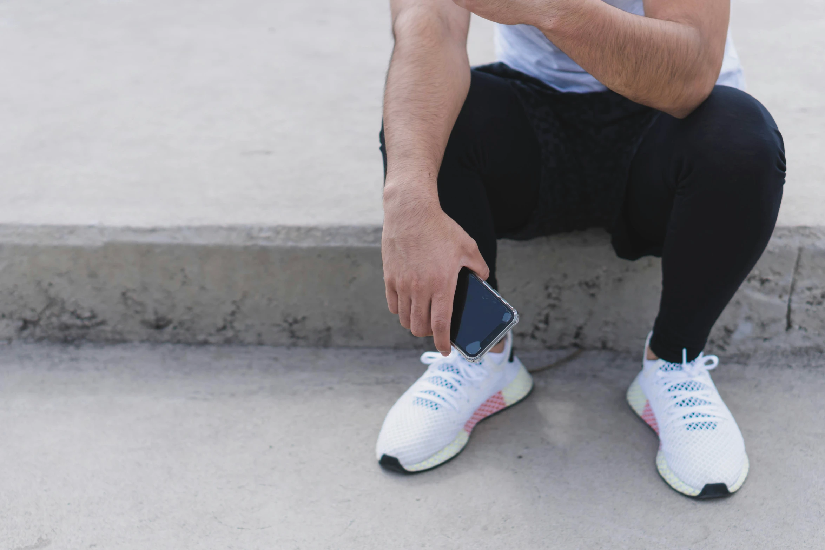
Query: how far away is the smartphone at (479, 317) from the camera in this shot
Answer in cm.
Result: Roughly 105.4 cm.
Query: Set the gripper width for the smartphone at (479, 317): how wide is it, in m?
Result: Best guess: 0.074 m.
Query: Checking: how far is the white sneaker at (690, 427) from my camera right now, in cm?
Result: The depth is 115.2 cm.
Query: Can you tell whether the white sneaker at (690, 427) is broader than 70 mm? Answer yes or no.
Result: Yes
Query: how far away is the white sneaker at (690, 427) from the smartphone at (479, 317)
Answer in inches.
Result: It's about 12.6 in.
